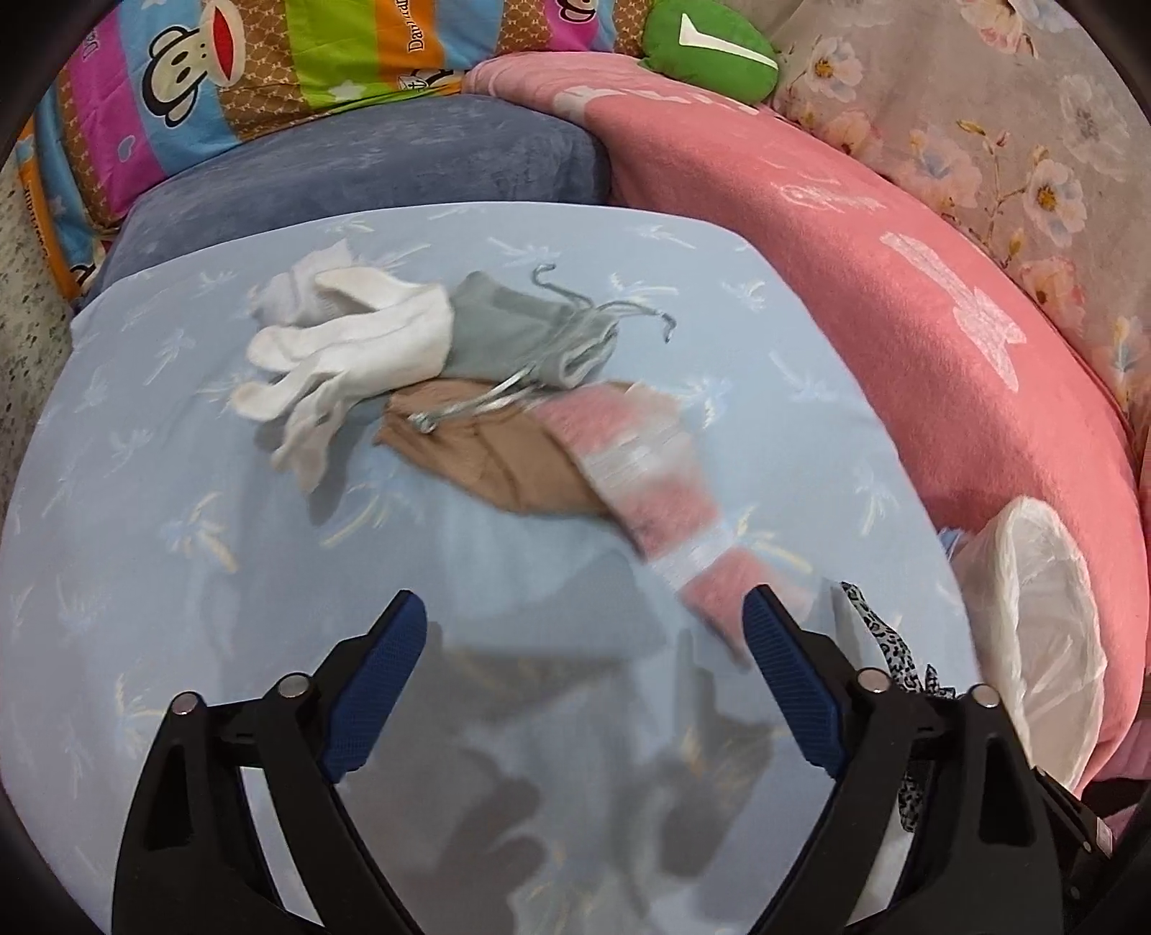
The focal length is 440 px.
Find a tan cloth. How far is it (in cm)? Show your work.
Location: (501, 456)
Edges: (478, 496), (523, 408)
Size in pixels = √((523 - 478)² + (496 - 408)²) = 99 px
True size ≈ 4.1 cm
Distance = focal length · true size / size in pixels = 440 · 4.1 / 99 = 18.2 cm
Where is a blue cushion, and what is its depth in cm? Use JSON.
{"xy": [461, 147], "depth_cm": 43.3}
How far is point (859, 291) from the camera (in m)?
0.33
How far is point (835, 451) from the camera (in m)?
0.23
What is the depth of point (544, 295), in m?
0.25
